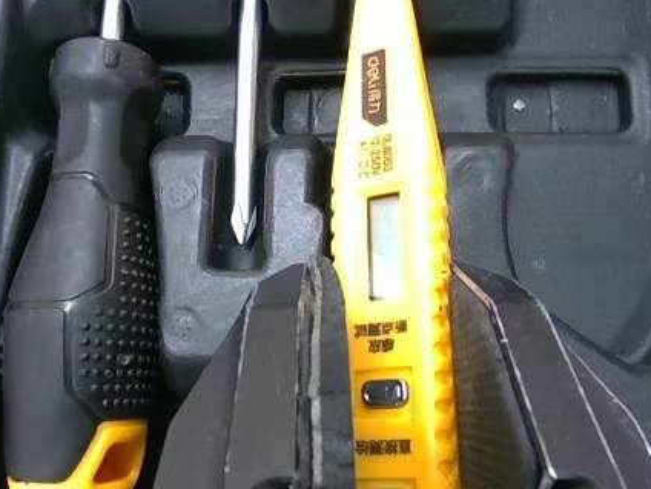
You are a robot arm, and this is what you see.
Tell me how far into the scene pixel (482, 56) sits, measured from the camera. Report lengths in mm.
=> 120mm.
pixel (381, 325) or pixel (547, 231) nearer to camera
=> Pixel (381, 325).
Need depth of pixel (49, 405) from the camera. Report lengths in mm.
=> 93mm.
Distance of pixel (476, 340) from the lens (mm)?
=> 75mm.
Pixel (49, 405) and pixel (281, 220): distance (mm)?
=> 47mm.
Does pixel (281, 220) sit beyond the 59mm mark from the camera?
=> Yes.
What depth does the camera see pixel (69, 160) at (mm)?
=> 106mm.
